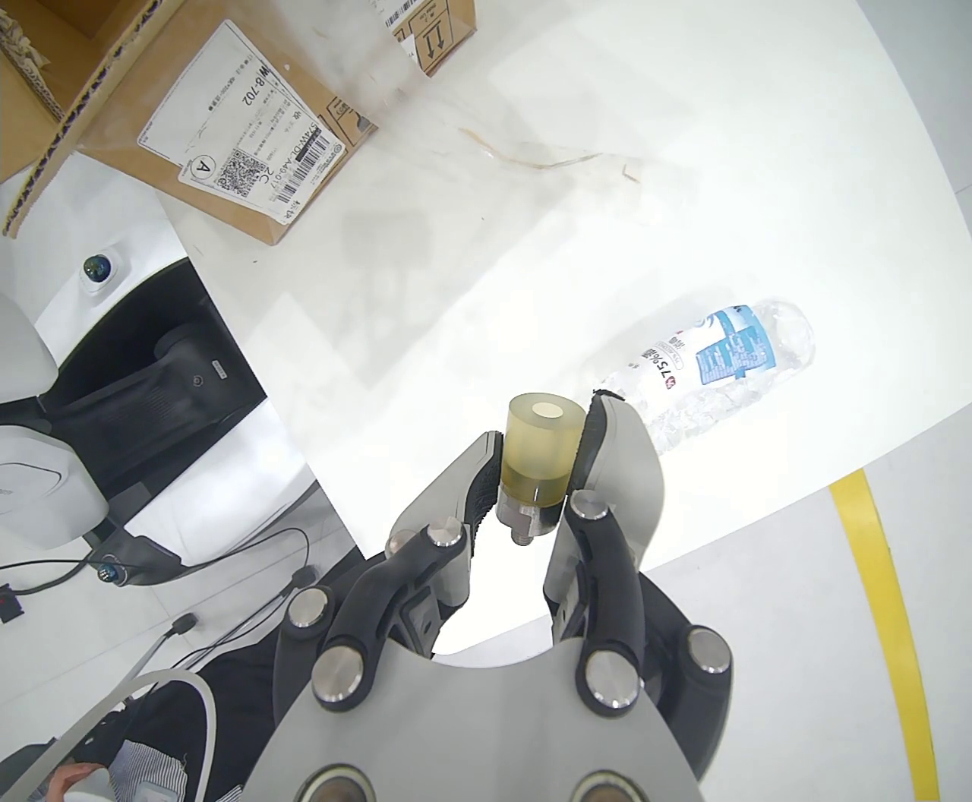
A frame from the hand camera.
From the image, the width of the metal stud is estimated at 0.02 m.
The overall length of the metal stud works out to 0.05 m.
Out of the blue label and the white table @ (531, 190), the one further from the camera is the white table.
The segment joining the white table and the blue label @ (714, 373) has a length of 0.20 m.
